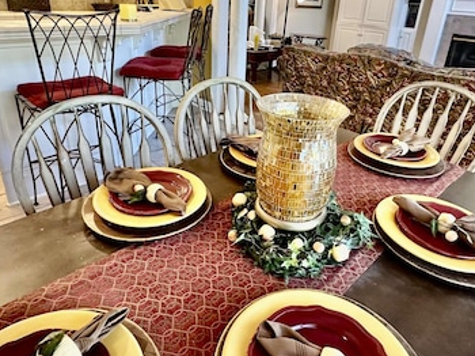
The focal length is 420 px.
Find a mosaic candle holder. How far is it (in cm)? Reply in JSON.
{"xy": [296, 159], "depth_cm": 78.8}
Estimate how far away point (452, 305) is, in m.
0.770
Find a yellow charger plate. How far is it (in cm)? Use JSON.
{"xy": [422, 252], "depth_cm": 85.2}
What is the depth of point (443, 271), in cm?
82.3
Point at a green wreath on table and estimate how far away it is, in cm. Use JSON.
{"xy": [297, 243], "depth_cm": 81.1}
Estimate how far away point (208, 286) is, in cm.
77.4
